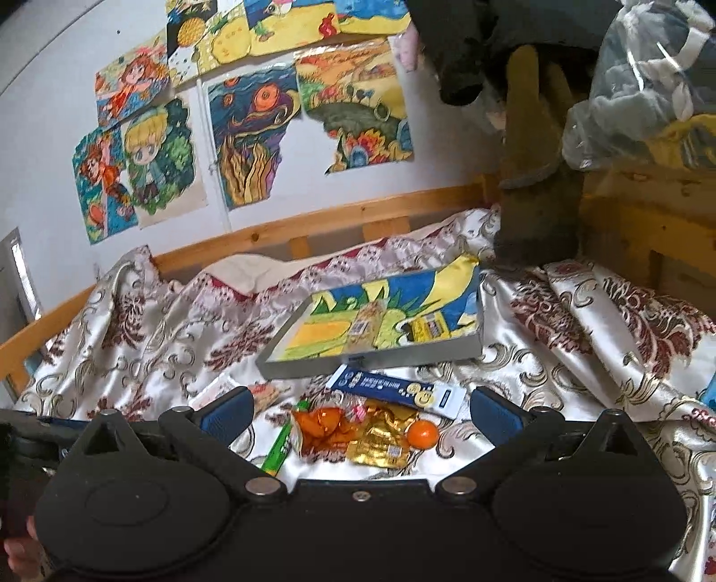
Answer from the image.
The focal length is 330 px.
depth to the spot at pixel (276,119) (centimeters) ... 77
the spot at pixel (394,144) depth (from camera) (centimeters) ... 81
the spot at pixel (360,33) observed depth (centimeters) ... 67
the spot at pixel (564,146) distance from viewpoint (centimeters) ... 30
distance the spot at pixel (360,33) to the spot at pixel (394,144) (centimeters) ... 34
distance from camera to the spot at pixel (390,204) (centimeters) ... 81
